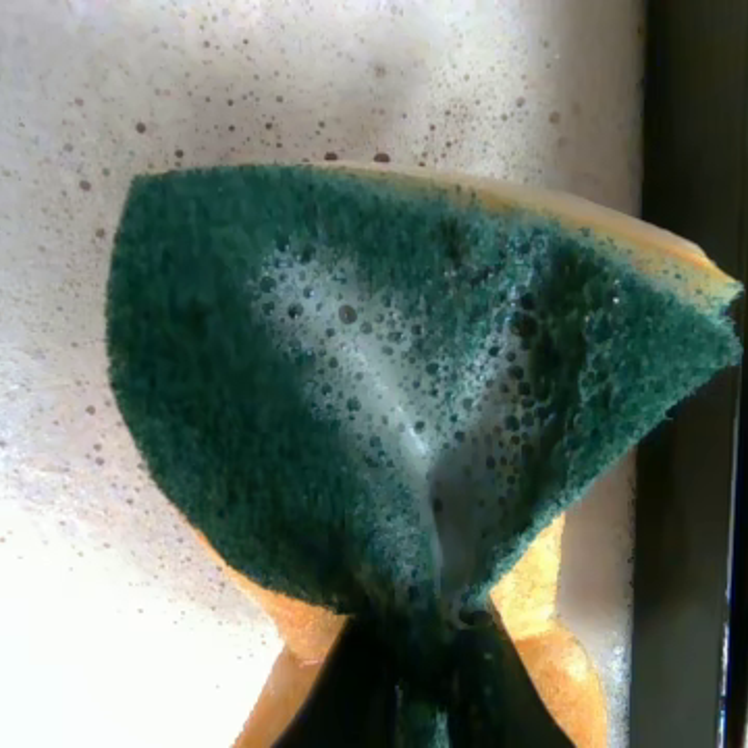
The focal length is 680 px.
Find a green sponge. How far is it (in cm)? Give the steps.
Pixel: (410, 395)
Endpoints: (372, 609), (447, 184)
Apparent size = √((447 - 372)² + (609 - 184)²) = 432 px
Actual size ≈ 5.2 cm
Distance = focal length · actual size / apparent size = 680 · 5.2 / 432 = 8.2 cm
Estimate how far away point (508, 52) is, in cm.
13.6
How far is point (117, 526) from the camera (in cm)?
14.0
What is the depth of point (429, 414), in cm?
8.2
